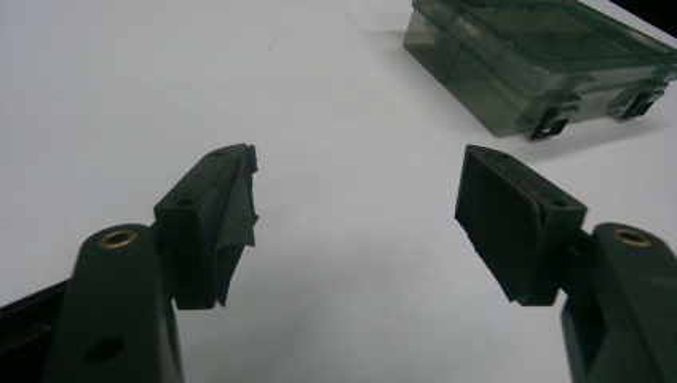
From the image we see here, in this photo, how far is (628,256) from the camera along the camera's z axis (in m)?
0.065

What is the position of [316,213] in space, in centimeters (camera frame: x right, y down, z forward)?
(-1.0, 1.0, 16.1)

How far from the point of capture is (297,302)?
0.433 ft

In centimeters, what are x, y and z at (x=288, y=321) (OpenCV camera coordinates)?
(-1.9, 4.7, 12.6)

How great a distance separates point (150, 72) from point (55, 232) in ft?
0.374

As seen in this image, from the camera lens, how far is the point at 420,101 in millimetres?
246

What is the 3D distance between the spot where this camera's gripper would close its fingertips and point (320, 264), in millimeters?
52

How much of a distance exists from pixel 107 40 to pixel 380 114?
6.99 inches

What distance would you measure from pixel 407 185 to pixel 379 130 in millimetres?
46

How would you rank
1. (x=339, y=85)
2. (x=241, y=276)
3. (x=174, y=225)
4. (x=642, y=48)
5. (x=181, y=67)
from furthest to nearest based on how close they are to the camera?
(x=642, y=48) → (x=339, y=85) → (x=181, y=67) → (x=241, y=276) → (x=174, y=225)

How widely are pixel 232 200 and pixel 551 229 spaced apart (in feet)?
0.254

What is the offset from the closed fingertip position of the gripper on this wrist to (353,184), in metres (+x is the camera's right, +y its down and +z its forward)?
(0.003, 0.001, 0.071)

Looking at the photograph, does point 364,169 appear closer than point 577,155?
Yes

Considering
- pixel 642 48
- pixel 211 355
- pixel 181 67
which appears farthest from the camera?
pixel 642 48

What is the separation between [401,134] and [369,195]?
0.059m

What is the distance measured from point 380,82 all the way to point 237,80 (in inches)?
3.99

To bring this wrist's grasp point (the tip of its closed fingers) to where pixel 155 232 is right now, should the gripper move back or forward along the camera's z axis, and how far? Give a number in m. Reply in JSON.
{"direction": "back", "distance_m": 0.032}

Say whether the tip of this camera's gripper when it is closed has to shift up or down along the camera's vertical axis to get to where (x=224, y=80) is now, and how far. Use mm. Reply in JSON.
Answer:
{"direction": "up", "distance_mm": 64}

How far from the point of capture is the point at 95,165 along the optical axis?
152 mm

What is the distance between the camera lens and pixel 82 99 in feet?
0.580

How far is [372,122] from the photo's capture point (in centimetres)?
21.8

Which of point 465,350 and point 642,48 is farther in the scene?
point 642,48

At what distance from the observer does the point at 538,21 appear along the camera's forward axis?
317mm

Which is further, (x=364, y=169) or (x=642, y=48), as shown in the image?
(x=642, y=48)

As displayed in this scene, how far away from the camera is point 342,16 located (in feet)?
1.030

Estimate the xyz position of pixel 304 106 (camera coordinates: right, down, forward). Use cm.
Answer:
(-2.1, -5.3, 21.4)

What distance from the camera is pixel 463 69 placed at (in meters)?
0.245
